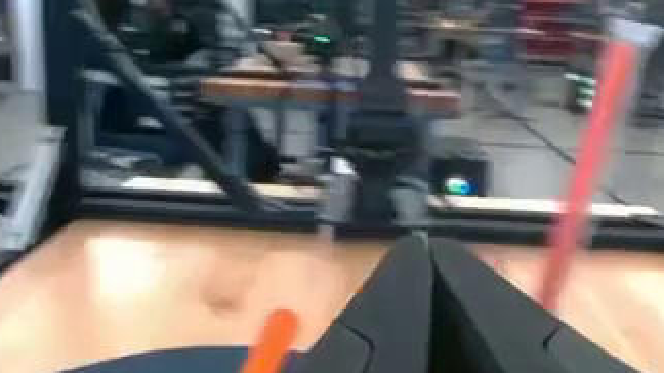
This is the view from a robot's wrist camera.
Taking the spot at (x=460, y=318) as the reference, the spot at (x=369, y=169) is farther away by 27 inches.
From the viewpoint of this photo, the spot at (x=382, y=85) is 28 inches away.
The distance from the camera to the spot at (x=72, y=136) is 32 inches.
The depth of the spot at (x=33, y=240) is 30 inches.
